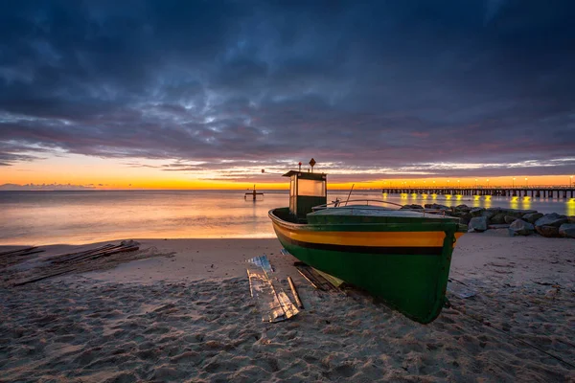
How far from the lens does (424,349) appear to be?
14.0 feet

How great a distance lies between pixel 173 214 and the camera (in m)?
36.8

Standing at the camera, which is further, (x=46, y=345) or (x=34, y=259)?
(x=34, y=259)

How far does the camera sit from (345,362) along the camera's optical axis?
154 inches

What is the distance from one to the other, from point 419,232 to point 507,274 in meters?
5.94

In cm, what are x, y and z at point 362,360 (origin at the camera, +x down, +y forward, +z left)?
(236, 397, -105)

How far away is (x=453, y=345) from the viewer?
437 centimetres

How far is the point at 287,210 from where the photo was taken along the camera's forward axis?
14273 mm

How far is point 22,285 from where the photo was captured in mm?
7141

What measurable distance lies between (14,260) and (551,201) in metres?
96.7

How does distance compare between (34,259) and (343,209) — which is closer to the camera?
(343,209)

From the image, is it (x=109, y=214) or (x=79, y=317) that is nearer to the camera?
(x=79, y=317)

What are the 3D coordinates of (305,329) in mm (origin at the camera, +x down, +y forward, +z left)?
(2377, 4887, -304)

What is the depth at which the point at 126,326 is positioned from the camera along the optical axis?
4.91 metres

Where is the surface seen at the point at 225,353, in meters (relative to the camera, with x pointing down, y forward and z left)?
(2.35, 4.12, 0.90)

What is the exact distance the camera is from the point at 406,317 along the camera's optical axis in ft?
17.2

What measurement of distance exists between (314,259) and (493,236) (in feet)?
44.7

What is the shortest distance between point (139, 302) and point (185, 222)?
23585 millimetres

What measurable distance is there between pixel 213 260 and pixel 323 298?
536cm

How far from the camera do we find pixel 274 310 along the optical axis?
5.58 metres

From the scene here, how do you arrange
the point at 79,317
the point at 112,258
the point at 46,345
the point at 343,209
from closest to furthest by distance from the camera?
the point at 46,345 → the point at 79,317 → the point at 343,209 → the point at 112,258

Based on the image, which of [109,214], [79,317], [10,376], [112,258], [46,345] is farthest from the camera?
[109,214]

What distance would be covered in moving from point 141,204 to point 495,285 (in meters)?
65.2
